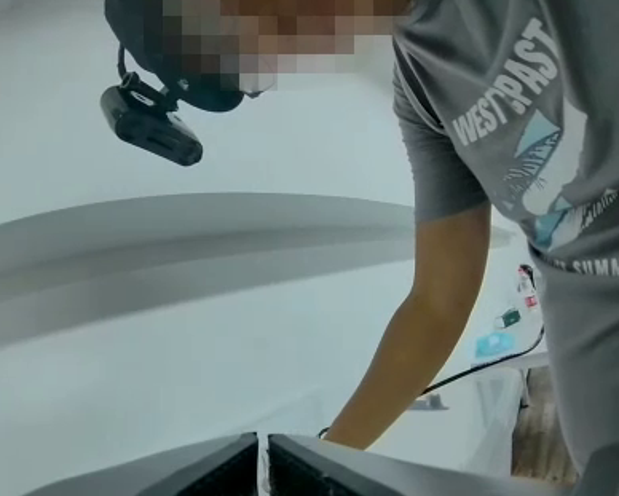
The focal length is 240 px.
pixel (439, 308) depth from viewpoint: 31.3 cm.
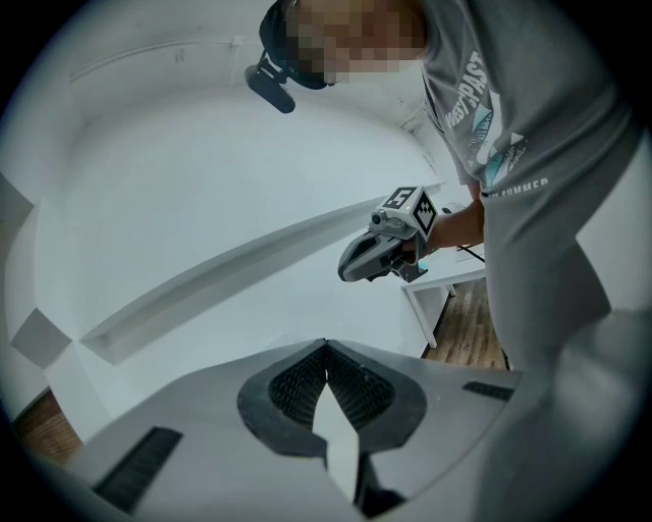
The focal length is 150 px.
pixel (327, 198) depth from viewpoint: 88.3 cm.
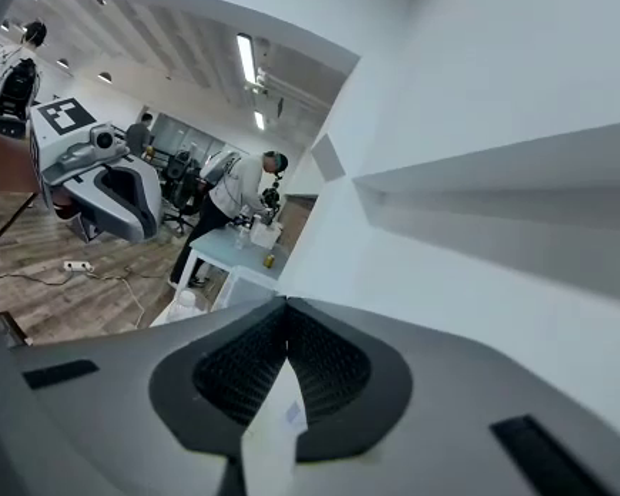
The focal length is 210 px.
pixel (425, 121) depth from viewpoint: 47.8 cm.
